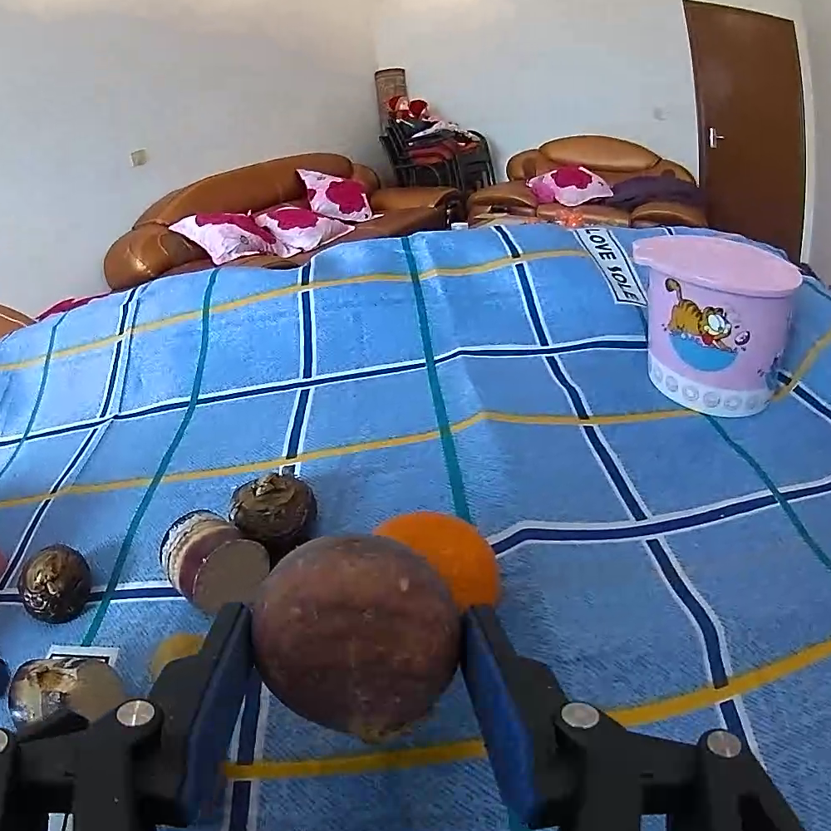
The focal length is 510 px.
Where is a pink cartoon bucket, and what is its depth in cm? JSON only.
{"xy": [719, 298], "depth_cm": 19.1}
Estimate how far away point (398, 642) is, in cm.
10.0
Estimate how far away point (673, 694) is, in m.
0.124
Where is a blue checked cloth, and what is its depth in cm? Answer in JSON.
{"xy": [788, 538], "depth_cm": 15.6}
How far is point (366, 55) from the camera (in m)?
3.131
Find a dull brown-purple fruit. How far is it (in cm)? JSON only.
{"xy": [354, 636], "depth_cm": 10.0}
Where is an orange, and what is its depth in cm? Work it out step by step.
Position in the image: (451, 546)
Edge pixels: (406, 513), (499, 596)
Size in pixels = sqrt((499 - 406)**2 + (596 - 513)**2) = 125 px
Real size ~ 4.1 cm
Distance = focal length * real size / size in pixels = 510 * 4.1 / 125 = 16.7 cm
